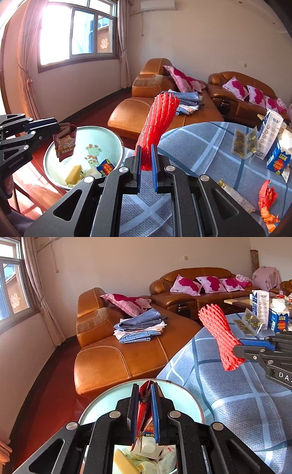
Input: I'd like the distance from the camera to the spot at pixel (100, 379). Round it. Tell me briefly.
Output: About 3 feet from the camera.
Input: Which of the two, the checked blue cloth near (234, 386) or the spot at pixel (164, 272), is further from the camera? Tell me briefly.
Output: The spot at pixel (164, 272), it's more distant.
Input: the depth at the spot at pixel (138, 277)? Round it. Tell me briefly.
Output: Depth: 8 feet.
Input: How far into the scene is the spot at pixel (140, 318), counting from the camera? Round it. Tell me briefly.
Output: The camera is 4 feet from the spot at pixel (140, 318).
